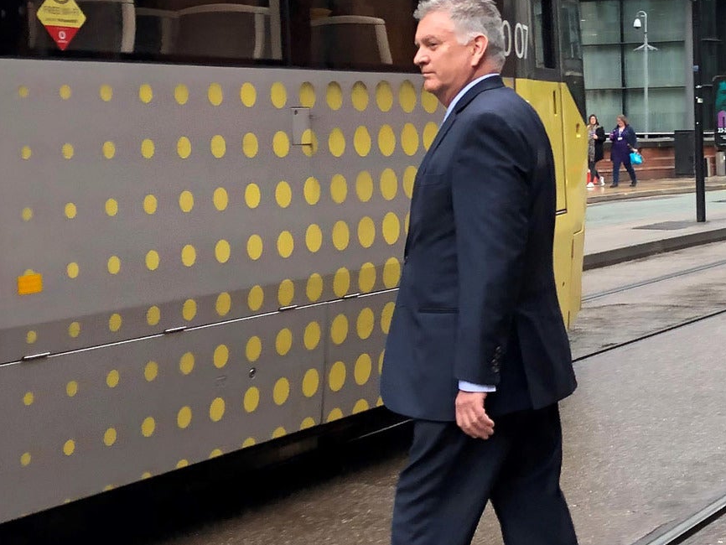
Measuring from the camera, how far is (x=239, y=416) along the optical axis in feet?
19.3

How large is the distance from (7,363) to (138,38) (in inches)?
47.9

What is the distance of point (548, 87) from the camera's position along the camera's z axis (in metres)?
8.50

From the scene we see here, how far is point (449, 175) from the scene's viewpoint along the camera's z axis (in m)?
3.66

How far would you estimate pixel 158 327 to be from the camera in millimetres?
5475

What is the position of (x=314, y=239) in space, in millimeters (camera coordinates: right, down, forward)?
(-182, -125, 6254)

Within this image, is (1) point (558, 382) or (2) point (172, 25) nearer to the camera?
(1) point (558, 382)

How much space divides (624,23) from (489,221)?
45.6m

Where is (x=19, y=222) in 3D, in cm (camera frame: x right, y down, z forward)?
(-100, -14, 489)

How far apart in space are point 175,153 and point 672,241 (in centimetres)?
1434

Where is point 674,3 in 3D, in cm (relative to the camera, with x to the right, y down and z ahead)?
(894, -772, 4709)

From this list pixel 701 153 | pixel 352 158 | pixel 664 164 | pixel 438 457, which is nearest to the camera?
pixel 438 457

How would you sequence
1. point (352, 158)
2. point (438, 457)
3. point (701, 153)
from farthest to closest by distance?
point (701, 153)
point (352, 158)
point (438, 457)

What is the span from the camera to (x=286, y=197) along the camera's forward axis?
610 cm

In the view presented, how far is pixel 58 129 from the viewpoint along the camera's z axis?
16.6 ft

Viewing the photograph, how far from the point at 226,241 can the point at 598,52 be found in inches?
1746

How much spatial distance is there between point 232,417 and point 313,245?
31.0 inches

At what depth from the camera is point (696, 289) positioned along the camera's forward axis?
14258mm

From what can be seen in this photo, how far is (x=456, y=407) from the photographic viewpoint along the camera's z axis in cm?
363

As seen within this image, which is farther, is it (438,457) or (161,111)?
(161,111)

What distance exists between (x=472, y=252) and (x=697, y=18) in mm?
18499

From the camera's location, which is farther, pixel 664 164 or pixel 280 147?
pixel 664 164

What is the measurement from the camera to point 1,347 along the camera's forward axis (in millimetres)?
4831
